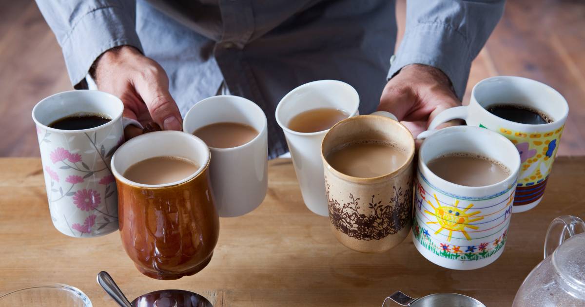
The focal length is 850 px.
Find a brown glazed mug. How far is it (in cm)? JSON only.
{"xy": [166, 208], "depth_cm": 67.7}
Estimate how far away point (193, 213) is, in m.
0.692
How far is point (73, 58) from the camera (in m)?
0.934
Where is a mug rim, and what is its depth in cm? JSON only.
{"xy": [163, 185], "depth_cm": 66.6}
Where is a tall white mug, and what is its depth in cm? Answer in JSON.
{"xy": [313, 140], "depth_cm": 72.3}
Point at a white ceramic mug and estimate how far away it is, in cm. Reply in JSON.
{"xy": [80, 161], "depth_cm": 70.1}
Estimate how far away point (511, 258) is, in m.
0.754
